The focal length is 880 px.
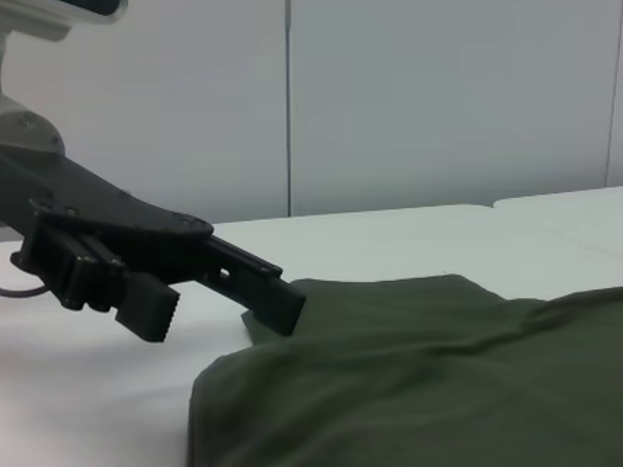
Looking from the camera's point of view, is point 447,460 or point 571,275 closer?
point 447,460

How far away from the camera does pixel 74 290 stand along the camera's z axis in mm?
380

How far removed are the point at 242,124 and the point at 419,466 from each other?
0.527 m

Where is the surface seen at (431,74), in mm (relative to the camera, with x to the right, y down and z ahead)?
(125, -165, 908)

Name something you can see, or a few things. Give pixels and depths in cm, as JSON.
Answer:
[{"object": "table", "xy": [28, 438], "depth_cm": 43.3}, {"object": "shirt", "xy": [536, 422], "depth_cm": 43.0}]

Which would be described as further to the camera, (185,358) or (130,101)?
(130,101)

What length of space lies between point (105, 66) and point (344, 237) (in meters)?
0.265

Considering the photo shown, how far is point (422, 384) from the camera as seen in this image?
1.536 feet

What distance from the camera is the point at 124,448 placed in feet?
1.386

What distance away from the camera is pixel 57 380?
496 millimetres

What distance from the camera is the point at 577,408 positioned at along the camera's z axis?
1.460 feet

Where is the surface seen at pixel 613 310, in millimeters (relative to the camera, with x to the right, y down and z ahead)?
(204, 52, 590)

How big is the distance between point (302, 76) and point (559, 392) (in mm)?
490

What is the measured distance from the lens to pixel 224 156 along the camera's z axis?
86.4 centimetres

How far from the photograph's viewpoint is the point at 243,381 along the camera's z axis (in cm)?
47.0

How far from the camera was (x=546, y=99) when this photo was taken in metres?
0.958

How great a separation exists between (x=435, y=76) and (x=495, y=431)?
55.5 centimetres

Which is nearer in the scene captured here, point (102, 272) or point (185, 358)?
point (102, 272)
